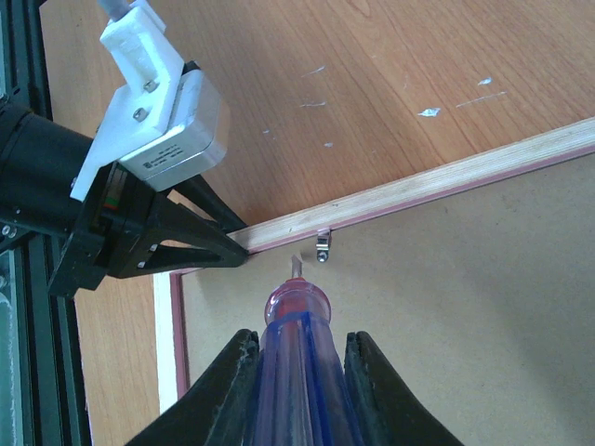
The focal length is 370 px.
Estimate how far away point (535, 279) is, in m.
0.192
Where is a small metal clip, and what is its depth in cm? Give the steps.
Position in the image: (323, 242)
Edges: (323, 231), (323, 262)
Size in pixels = 262 - 231 = 31 px
Actual size ≈ 2.0 cm
Depth = focal length * actual size / size in pixels = 370 * 2.0 / 31 = 23.9 cm
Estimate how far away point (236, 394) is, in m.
0.064
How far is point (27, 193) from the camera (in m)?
0.169
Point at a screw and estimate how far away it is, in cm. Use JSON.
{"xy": [141, 113], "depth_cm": 14.6}
